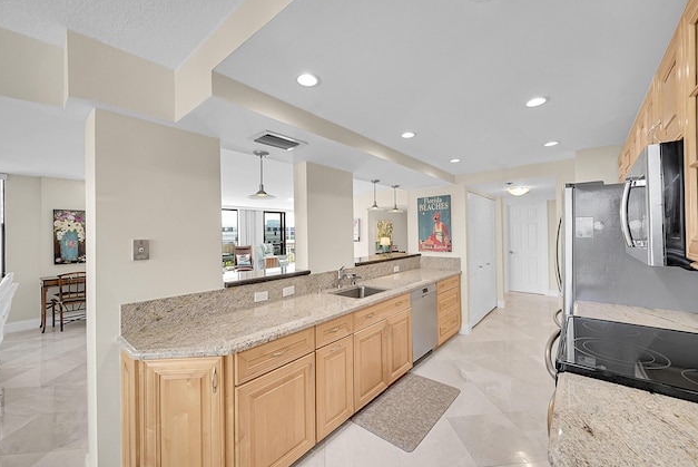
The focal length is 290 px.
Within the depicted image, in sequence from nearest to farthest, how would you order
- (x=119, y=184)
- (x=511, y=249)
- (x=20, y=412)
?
(x=119, y=184), (x=20, y=412), (x=511, y=249)

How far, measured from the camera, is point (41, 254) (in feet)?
15.2

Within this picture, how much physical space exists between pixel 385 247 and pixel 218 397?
6076 mm

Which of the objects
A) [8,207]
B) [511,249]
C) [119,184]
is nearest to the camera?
[119,184]

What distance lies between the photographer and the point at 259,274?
8.63ft

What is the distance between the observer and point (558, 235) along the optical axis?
267 cm

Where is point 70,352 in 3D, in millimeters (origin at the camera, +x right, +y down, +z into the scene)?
(-3489, 1494, 3612)

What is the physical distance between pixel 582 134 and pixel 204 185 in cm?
326

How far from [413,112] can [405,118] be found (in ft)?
0.41

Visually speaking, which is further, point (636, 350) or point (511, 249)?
point (511, 249)

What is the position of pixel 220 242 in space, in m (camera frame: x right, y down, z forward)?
(-0.97, 0.07, 2.17)

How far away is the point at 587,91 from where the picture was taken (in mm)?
1804

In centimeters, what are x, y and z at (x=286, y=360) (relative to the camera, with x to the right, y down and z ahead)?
(-38, 78, 175)

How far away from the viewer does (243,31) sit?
132cm

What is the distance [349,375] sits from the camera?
2.21m

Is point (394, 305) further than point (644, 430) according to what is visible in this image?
Yes

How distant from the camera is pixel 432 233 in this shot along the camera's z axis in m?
4.49

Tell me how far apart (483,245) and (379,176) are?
238 centimetres

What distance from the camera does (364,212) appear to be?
714cm

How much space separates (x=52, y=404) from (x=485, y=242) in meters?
5.67

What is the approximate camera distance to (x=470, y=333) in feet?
13.6

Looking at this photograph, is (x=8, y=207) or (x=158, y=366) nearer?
(x=158, y=366)

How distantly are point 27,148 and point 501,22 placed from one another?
4390 mm
